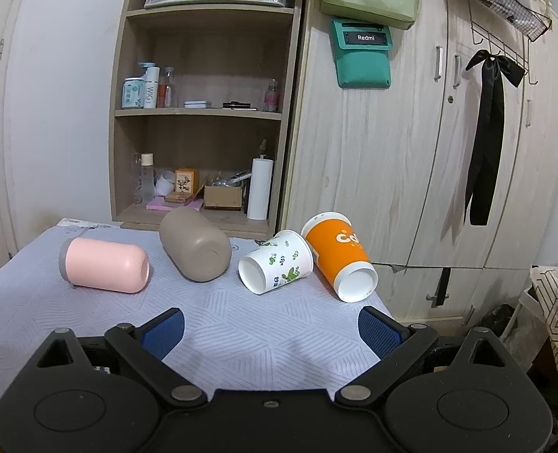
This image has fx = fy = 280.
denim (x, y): Not visible
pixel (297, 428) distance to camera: 4.5 cm
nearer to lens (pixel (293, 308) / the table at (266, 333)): The table at (266, 333)
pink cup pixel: (107, 266)
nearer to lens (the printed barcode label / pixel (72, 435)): Printed barcode label not visible
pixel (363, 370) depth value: 25.2 cm
